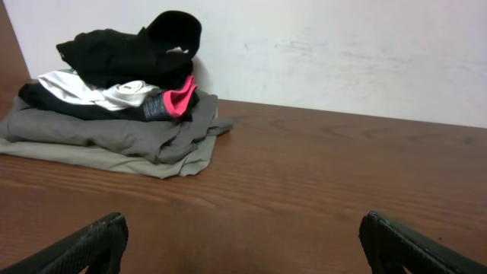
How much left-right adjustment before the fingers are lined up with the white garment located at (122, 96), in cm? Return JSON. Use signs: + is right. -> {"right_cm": -18.8}
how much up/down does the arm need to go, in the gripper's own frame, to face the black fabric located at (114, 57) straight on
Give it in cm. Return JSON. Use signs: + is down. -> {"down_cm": -1.3}
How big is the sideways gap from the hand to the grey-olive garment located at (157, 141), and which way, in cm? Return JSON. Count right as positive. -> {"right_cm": -12.0}
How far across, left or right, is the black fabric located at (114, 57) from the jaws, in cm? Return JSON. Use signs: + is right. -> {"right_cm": -21.3}
